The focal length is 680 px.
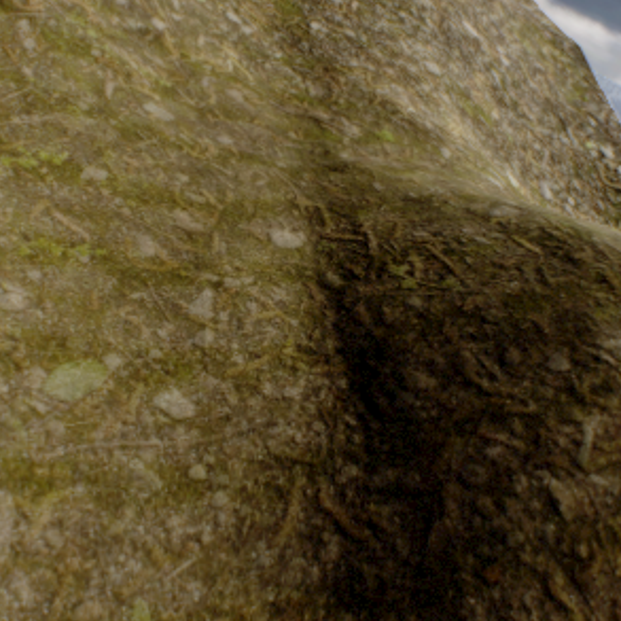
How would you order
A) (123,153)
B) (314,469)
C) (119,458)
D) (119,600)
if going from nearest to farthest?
(119,600)
(119,458)
(314,469)
(123,153)

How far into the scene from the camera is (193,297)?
1897cm

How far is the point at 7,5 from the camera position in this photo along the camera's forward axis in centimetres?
2158

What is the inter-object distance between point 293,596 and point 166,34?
2192 cm

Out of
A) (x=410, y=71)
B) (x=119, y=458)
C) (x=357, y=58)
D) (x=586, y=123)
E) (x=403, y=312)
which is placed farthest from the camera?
(x=586, y=123)

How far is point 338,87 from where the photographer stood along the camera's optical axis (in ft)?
102

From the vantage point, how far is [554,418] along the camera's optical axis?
17451 millimetres

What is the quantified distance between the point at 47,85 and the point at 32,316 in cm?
891

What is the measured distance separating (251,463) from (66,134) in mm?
11530

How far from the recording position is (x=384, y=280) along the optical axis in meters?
20.4

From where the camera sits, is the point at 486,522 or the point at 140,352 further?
the point at 140,352

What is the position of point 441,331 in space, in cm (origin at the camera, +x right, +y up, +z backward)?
(363, -52, -1884)

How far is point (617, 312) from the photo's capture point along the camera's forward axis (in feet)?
63.2

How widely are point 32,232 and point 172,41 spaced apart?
13.2m

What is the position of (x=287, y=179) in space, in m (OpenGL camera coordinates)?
(-0.82, 4.76, -23.95)

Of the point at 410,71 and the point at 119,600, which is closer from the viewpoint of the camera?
the point at 119,600

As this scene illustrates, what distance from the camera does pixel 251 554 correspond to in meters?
15.5

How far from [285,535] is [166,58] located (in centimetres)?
1910

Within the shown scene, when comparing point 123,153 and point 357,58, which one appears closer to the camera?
point 123,153

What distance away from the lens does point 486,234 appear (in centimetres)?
2187

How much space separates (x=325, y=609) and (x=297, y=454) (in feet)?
11.4

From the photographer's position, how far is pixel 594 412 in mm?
17666

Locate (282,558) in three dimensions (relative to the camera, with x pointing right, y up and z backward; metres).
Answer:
(-0.61, -5.49, -15.49)
